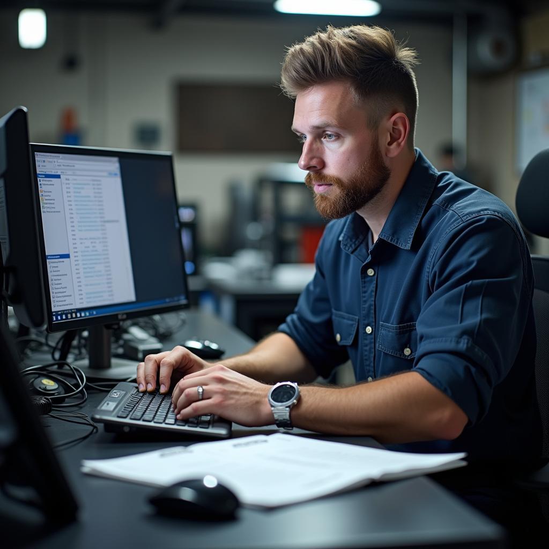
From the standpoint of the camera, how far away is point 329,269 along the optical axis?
1586 millimetres

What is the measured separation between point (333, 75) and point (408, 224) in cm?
33

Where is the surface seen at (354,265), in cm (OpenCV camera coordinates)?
(17, -2, 149)

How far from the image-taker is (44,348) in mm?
1710

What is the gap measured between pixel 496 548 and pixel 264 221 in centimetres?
372

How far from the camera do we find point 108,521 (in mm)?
672

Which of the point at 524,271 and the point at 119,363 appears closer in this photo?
the point at 524,271

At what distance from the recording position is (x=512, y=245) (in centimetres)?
114

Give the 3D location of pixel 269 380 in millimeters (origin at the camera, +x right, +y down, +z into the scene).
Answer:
(-10, 222, 1444)

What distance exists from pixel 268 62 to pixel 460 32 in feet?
6.39

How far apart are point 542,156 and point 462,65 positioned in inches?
241

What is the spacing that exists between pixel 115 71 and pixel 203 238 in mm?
1827

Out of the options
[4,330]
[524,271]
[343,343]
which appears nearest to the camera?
[4,330]

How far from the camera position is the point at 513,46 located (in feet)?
21.2

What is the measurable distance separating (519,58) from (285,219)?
4079 millimetres

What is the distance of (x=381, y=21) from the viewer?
22.3 ft

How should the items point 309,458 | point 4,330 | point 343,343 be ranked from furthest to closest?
1. point 343,343
2. point 309,458
3. point 4,330

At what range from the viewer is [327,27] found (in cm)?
153

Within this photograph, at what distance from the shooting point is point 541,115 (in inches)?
250

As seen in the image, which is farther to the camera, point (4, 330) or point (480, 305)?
point (480, 305)

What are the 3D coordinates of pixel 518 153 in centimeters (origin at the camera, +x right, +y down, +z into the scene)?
(238, -119, 674)

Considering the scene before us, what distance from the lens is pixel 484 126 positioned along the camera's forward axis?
24.2 feet
